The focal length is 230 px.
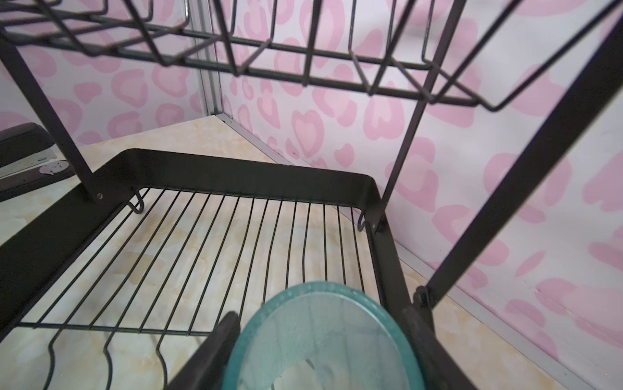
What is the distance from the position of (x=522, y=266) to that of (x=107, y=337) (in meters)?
0.366

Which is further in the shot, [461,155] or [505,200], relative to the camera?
[461,155]

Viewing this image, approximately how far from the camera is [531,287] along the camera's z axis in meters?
0.220

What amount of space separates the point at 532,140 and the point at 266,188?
24.4 cm

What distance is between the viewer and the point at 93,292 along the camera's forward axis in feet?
0.654

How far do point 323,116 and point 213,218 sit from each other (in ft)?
0.640

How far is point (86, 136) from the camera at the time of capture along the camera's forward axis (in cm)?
43.1

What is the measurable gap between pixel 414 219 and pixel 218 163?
0.243 m

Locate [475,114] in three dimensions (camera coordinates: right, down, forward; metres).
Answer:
(0.148, -0.068, 0.203)

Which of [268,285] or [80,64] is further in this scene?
[80,64]

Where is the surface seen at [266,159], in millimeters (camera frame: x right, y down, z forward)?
(-76, -57, 397)

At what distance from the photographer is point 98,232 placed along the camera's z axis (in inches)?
8.96

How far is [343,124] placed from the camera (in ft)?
1.020

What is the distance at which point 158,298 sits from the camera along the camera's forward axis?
19.2 centimetres

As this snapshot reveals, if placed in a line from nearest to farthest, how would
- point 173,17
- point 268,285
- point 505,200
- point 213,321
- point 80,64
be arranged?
point 505,200 < point 213,321 < point 268,285 < point 80,64 < point 173,17

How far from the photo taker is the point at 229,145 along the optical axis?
0.413 metres

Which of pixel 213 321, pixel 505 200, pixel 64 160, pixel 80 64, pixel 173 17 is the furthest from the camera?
pixel 173 17

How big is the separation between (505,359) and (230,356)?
0.840 feet

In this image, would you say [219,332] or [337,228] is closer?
[219,332]

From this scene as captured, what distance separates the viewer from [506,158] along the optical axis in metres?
0.199

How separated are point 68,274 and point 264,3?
383mm

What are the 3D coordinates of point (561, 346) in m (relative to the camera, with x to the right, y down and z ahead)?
(0.245, 0.138, 0.219)

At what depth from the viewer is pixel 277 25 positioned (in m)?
0.330
